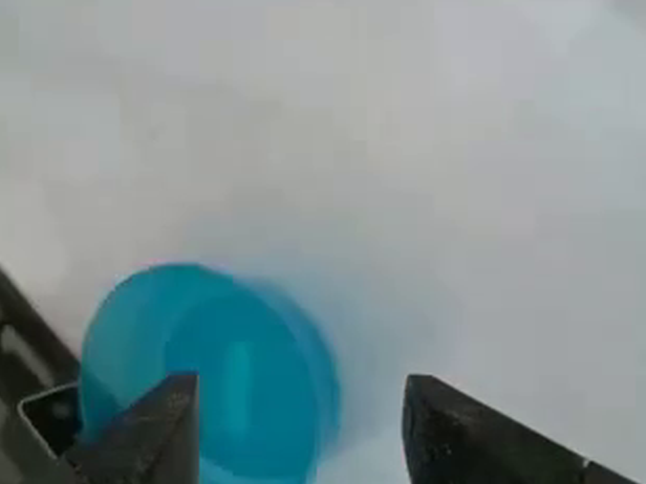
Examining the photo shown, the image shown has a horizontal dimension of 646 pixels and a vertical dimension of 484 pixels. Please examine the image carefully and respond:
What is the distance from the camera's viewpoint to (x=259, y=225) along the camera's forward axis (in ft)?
1.028

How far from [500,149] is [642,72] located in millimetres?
51

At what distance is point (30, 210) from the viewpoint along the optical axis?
38.0cm

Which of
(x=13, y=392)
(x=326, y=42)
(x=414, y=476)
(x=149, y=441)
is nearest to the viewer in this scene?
(x=149, y=441)

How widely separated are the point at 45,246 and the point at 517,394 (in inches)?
10.40

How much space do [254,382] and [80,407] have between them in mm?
107

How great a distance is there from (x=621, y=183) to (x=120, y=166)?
0.231 m

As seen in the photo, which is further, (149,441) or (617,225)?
(617,225)

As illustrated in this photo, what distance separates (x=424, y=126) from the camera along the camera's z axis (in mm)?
278

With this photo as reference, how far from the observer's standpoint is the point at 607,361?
254mm

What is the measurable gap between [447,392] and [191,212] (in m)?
0.249

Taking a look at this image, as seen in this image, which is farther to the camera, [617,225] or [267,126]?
[267,126]

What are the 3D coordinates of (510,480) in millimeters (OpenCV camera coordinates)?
(19, 25, 72)

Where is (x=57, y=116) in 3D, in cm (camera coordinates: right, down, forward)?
(-14.7, -7.0, 36.6)

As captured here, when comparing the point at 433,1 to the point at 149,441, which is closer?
the point at 149,441

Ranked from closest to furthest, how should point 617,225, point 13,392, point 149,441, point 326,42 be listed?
1. point 149,441
2. point 617,225
3. point 326,42
4. point 13,392

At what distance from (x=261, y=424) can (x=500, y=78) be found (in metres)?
0.178

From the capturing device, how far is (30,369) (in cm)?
37.5

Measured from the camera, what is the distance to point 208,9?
1.047ft

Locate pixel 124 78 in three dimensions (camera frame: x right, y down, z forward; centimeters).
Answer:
(-10.2, -8.4, 34.3)

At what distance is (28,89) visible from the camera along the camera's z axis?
376 mm

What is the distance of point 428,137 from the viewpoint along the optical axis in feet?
0.910

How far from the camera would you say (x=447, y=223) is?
27.6cm
